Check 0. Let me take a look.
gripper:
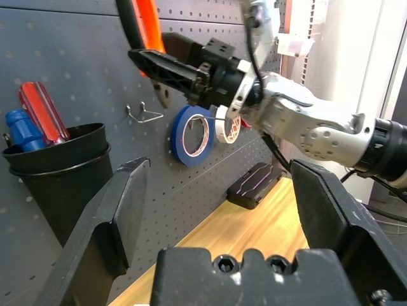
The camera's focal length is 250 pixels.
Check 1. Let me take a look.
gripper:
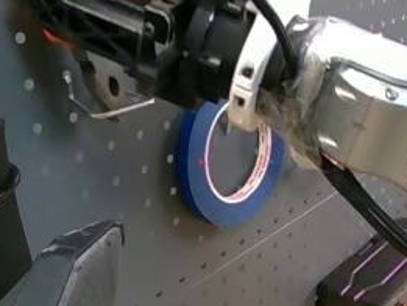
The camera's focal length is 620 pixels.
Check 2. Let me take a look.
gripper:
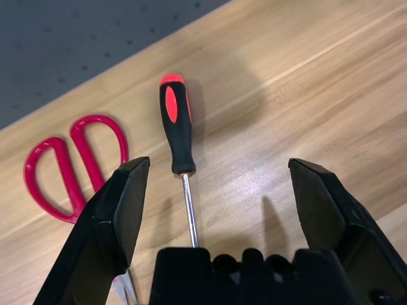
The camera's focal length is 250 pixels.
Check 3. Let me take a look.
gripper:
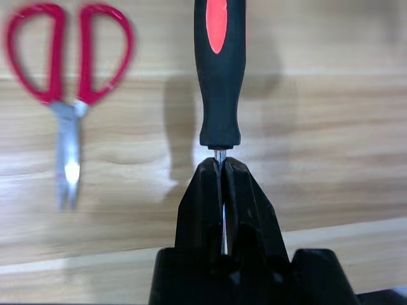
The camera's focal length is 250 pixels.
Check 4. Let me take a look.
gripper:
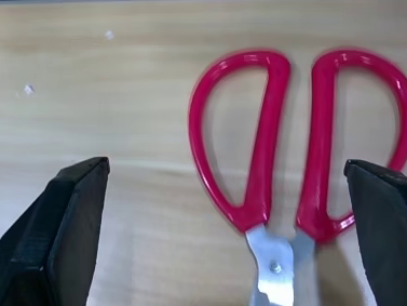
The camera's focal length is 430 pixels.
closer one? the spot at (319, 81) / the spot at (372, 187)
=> Closer: the spot at (372, 187)
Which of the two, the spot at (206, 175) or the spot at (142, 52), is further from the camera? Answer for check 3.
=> The spot at (142, 52), by depth.
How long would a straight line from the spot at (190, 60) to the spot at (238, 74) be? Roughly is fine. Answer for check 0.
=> Around 7 cm, point to point.
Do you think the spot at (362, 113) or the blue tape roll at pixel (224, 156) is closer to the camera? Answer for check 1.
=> The spot at (362, 113) is nearer the lens.
